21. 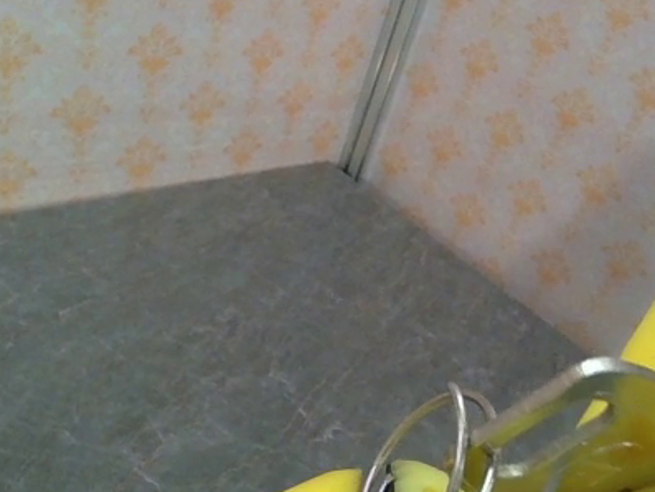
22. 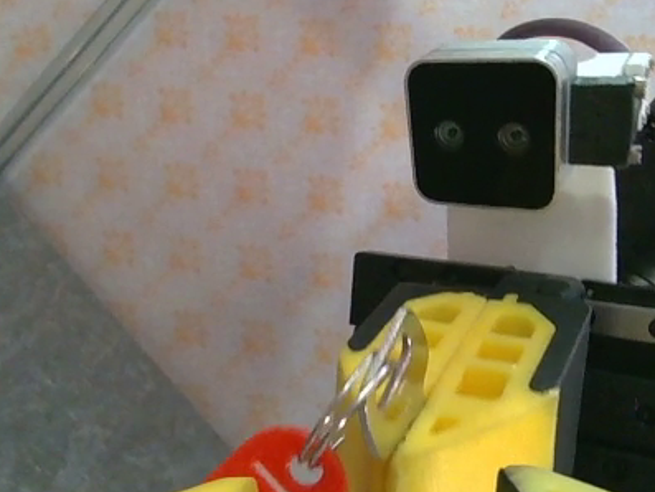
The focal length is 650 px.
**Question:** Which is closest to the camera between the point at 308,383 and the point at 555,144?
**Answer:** The point at 555,144.

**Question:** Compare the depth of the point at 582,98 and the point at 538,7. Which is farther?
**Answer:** The point at 538,7.

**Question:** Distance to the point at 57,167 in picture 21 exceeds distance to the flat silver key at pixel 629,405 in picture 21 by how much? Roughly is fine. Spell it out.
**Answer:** Six hundred twelve millimetres.

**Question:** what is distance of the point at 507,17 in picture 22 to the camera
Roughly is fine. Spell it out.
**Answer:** Seven hundred twenty-nine millimetres.

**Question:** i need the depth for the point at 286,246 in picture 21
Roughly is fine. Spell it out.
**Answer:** Seven hundred thirty-nine millimetres.

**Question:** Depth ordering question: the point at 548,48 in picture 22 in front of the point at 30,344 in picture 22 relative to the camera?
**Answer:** Yes.

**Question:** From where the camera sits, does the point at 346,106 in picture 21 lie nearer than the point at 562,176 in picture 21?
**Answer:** No.

